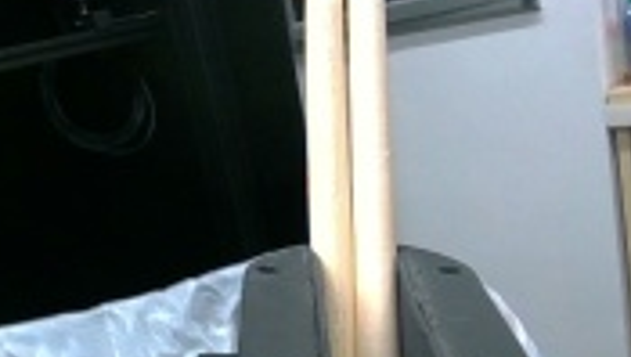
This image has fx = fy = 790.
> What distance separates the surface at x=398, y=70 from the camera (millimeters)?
Roughly 1734mm.
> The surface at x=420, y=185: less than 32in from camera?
no
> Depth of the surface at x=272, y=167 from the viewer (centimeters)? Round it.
It's roughly 171cm from the lens.
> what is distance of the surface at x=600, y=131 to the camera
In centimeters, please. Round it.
It's 150cm away.
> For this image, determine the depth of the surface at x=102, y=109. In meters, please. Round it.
It's about 1.62m away.
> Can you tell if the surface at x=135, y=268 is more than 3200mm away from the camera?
no
